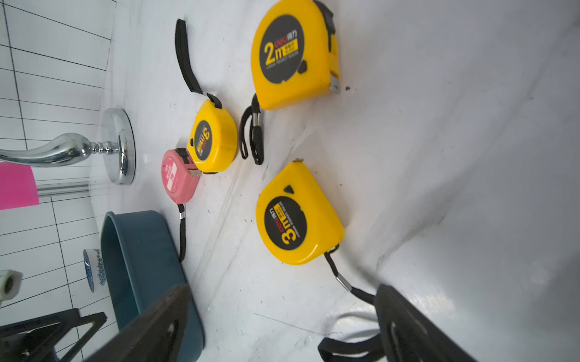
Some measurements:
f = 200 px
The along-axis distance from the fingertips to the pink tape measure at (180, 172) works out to 154 mm.
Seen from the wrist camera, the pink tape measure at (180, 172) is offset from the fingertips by 122 mm to the left.
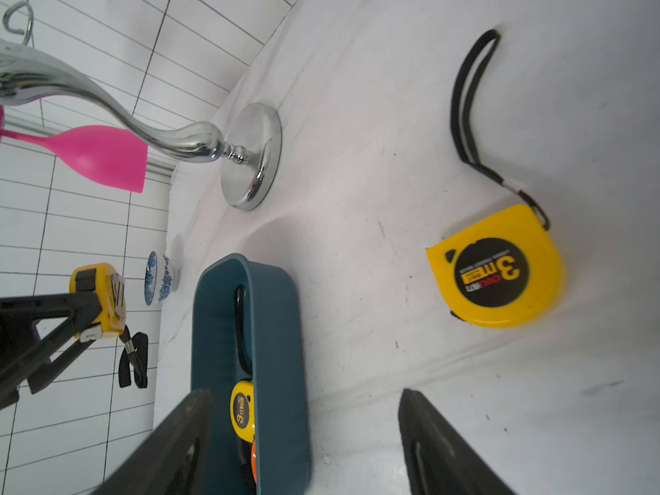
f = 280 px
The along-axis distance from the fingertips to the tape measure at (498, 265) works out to 65 mm.
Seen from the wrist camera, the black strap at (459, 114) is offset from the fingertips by 106 mm to the right.
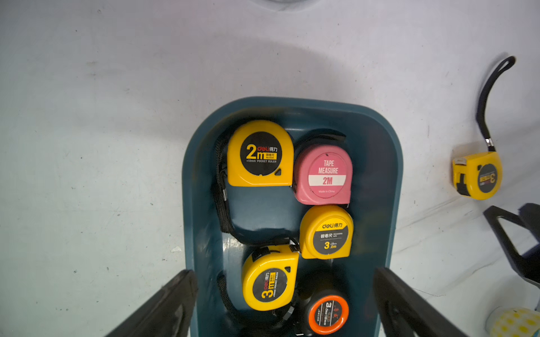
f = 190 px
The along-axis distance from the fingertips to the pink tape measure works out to 101 mm.
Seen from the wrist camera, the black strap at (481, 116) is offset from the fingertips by 263 mm to the right.
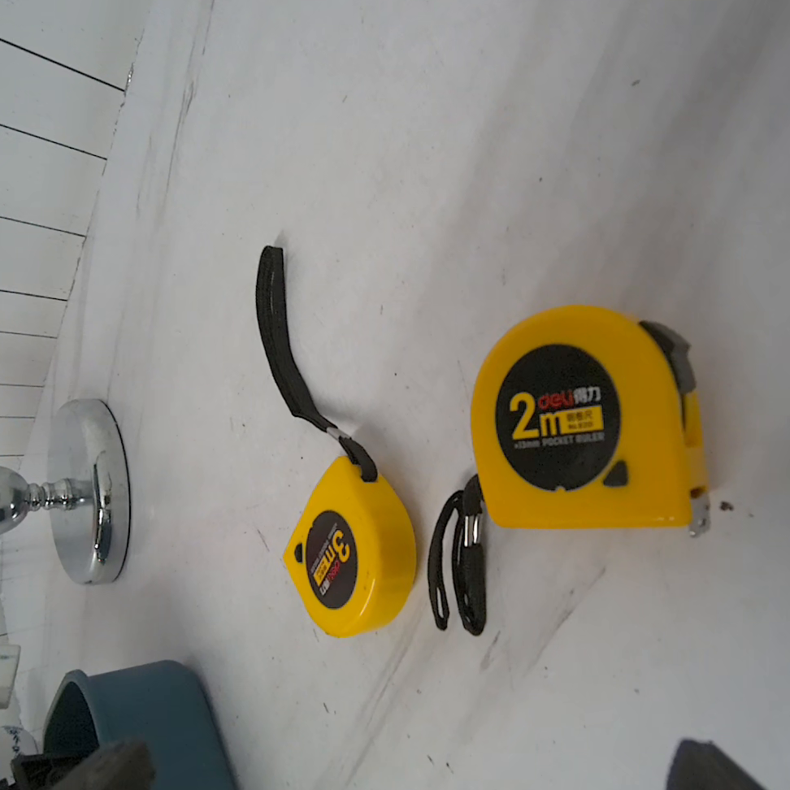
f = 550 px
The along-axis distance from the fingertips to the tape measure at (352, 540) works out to 103 mm.
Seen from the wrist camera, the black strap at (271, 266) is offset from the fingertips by 69 mm to the left.
